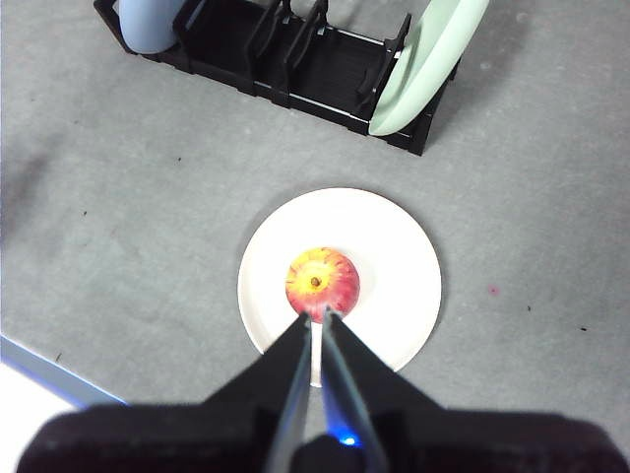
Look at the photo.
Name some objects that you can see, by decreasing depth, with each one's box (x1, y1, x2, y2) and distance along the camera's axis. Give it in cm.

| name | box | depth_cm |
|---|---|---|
| black dish rack | [94, 0, 457, 156] | 53.2 |
| white plate | [237, 188, 441, 371] | 45.0 |
| red apple | [285, 247, 359, 323] | 40.7 |
| light green plate | [369, 0, 488, 136] | 34.5 |

